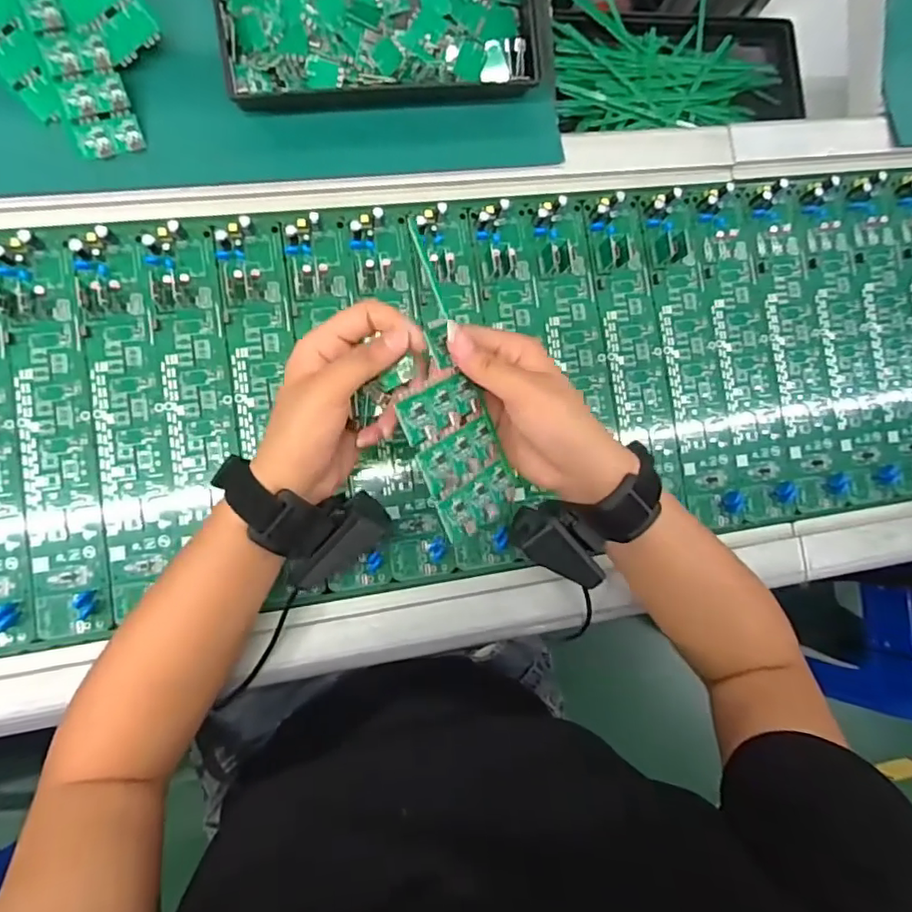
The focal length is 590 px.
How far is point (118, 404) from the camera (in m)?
0.41
